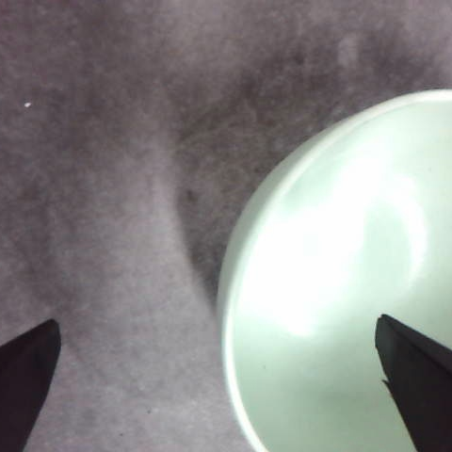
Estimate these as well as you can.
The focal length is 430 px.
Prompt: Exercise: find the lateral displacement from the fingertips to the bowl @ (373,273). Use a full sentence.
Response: Measured sideways from the fingers, the position of the bowl @ (373,273) is 65 millimetres right.

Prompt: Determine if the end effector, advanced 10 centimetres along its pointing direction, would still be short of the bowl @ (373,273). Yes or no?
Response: no

